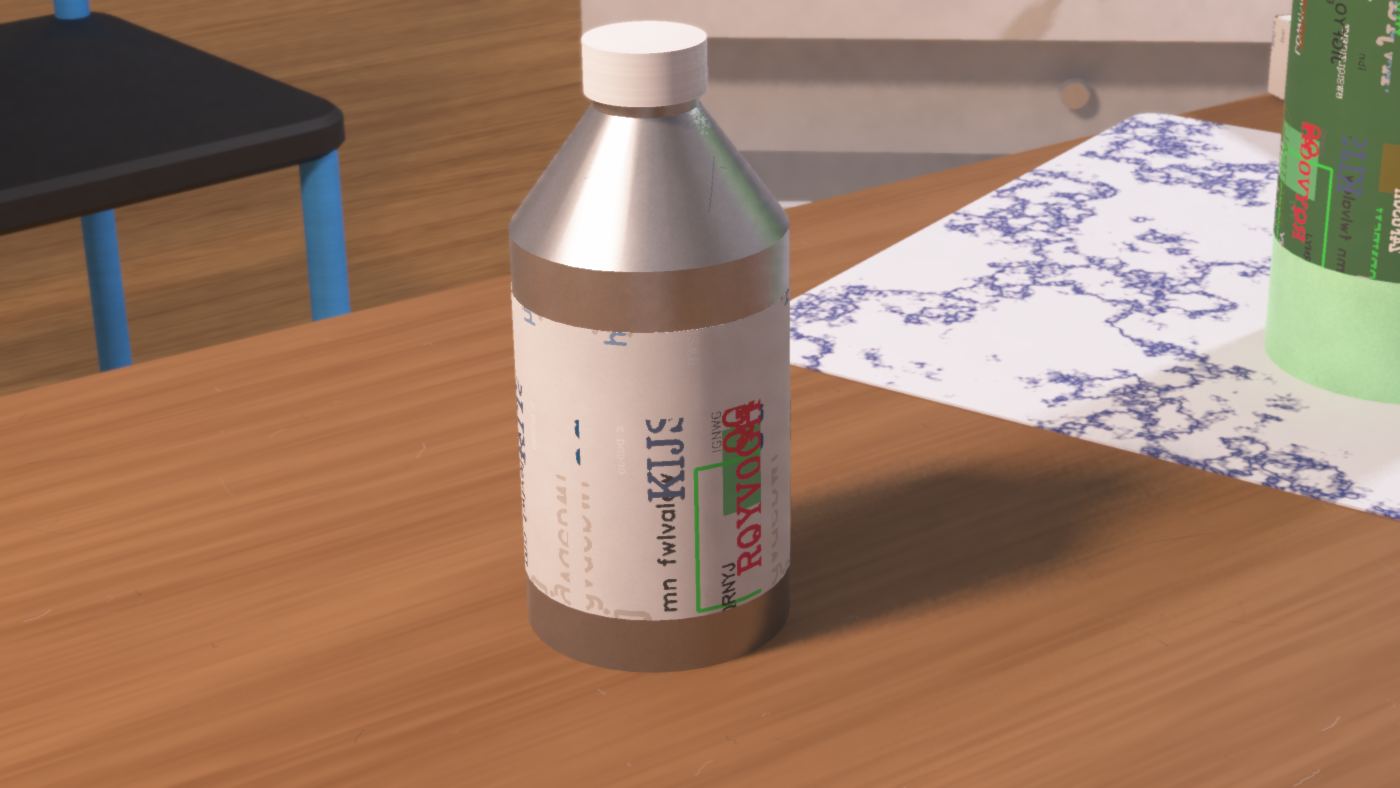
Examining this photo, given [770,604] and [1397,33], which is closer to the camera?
[770,604]

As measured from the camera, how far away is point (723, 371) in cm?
57.0

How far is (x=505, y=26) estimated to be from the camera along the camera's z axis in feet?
12.176

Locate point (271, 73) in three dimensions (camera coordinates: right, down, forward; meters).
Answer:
(-0.629, -0.470, 3.482)

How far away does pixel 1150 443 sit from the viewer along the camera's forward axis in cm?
71.8

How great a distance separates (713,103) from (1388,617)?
62.27 inches

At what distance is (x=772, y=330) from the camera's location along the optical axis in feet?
1.901

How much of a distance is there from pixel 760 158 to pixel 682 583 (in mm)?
1784

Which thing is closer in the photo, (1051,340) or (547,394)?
(547,394)

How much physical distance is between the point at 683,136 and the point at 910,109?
1602mm

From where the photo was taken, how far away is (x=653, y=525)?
58.1 centimetres

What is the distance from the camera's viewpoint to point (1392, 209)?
719 mm

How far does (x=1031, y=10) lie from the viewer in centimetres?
198.0

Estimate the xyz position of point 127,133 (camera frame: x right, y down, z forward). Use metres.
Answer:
(-0.395, -0.180, 1.639)

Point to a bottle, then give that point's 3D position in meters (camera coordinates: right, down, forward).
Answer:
[652, 372], at (-0.011, -0.005, 0.565)

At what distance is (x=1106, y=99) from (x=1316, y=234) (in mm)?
1409

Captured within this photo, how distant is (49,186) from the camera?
60.83 inches

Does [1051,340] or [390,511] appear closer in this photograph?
[390,511]
